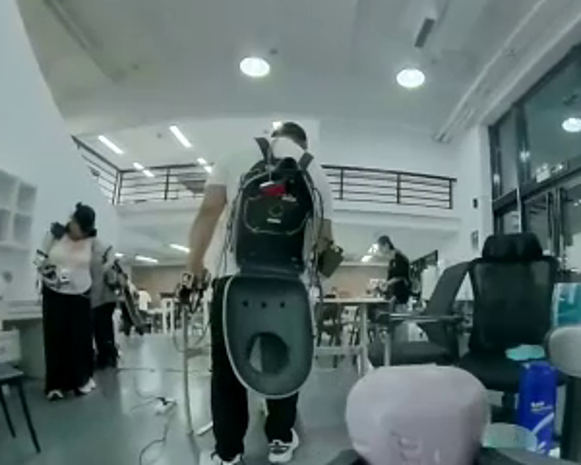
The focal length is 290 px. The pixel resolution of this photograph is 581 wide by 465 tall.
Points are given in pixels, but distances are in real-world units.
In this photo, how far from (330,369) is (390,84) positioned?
5.362 metres

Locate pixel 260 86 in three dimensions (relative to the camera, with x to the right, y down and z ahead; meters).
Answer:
(-0.716, -2.908, 6.143)

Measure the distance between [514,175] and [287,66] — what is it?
457.8 centimetres

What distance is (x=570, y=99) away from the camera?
285.4cm

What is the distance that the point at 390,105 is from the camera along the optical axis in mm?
6015

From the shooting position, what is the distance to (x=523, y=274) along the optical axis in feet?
3.899

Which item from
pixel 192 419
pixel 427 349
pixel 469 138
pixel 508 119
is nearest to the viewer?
pixel 427 349

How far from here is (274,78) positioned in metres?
5.937

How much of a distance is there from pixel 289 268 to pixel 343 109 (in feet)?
19.755

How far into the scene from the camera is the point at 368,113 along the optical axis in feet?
20.818

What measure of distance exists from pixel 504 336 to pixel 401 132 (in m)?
6.177

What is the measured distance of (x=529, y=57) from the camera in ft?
10.984

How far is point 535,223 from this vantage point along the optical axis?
134.08 inches

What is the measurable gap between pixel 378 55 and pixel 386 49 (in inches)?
7.78

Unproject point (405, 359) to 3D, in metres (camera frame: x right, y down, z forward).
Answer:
(0.547, 0.630, 1.288)

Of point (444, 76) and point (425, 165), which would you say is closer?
point (444, 76)

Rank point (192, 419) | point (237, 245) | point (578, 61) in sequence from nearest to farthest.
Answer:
point (237, 245), point (192, 419), point (578, 61)

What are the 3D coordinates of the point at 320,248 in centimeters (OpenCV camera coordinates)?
(11.9, 6.5, 122.8)

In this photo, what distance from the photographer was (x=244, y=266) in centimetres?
113.3

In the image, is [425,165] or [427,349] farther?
[425,165]

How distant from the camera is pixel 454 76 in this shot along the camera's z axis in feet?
15.891

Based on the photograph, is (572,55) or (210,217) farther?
(572,55)

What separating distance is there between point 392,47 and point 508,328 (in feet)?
17.088
